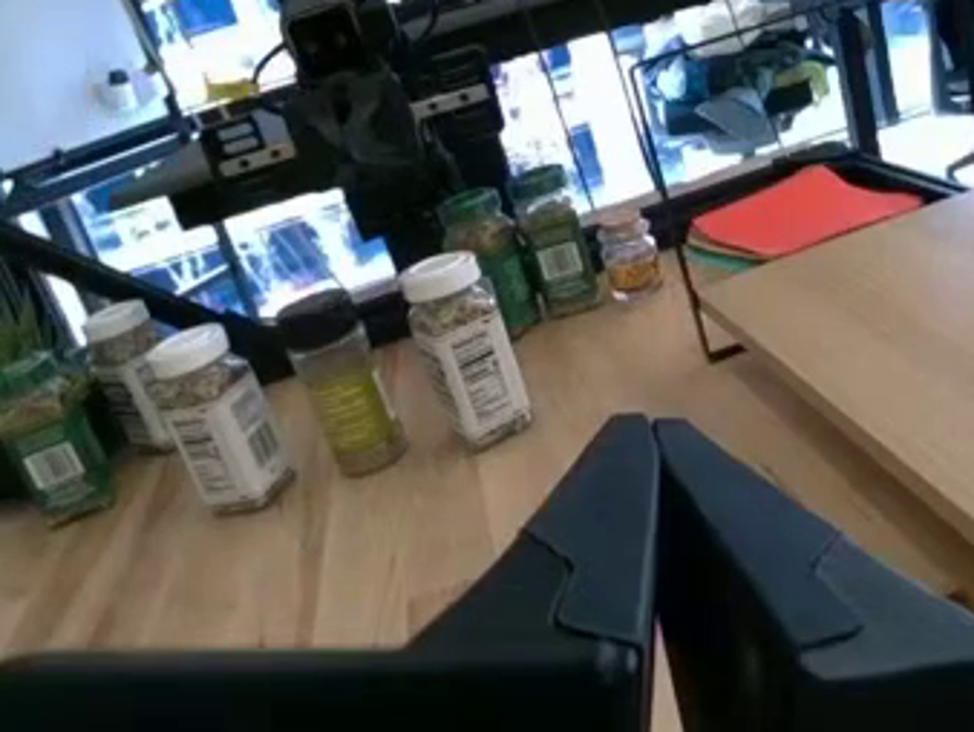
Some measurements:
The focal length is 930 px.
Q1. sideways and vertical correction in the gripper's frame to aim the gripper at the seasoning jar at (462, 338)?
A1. Shift 6.8 centimeters left and 14.9 centimeters down.

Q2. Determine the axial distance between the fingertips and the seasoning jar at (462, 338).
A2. Still 38.0 centimeters.

